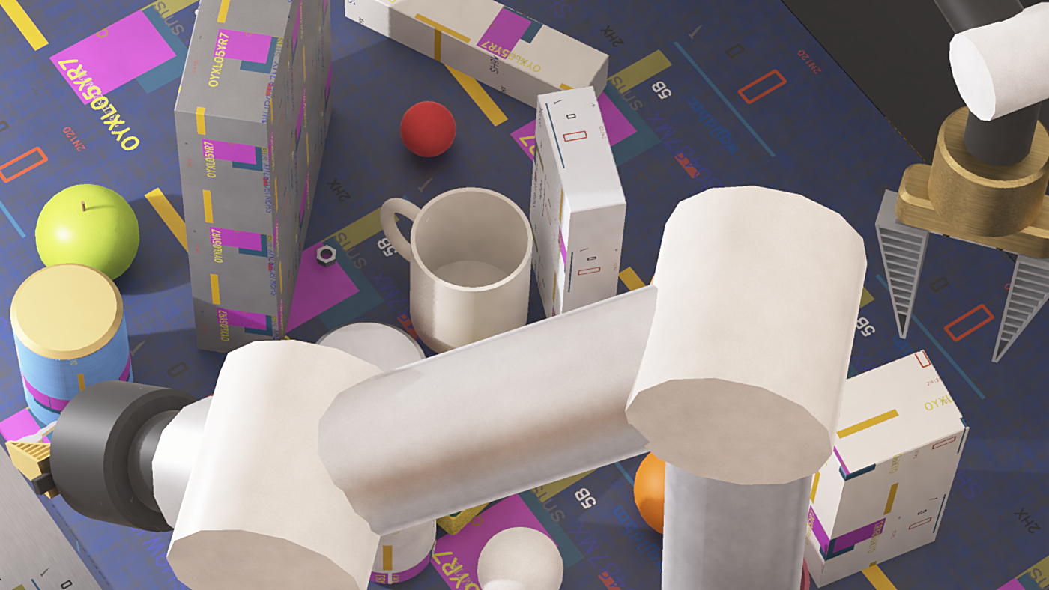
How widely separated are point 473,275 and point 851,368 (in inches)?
10.70

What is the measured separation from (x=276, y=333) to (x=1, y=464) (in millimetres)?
771

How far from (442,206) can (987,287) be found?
1.297 feet

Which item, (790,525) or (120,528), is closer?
(790,525)

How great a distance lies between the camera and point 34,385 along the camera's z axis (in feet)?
7.413

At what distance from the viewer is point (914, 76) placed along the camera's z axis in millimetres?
2657

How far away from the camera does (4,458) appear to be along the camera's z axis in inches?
118.51

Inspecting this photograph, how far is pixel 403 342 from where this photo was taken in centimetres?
230.8

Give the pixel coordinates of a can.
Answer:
(68, 335)

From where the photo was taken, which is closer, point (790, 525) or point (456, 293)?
point (790, 525)

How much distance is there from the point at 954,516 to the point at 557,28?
0.480 m

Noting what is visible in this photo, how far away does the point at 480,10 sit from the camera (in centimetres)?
244.7

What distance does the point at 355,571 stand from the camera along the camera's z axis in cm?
169.5

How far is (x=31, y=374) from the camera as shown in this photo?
2.247m

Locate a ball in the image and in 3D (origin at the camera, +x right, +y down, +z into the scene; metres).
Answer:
[520, 561], at (-0.003, 0.174, 2.203)

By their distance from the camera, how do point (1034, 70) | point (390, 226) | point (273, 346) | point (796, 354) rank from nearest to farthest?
1. point (796, 354)
2. point (273, 346)
3. point (1034, 70)
4. point (390, 226)

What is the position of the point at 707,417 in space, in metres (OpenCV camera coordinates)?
(0.089, 0.059, 1.642)

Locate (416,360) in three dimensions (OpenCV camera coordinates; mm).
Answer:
(-74, 45, 2302)

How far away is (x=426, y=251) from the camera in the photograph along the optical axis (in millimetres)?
2342
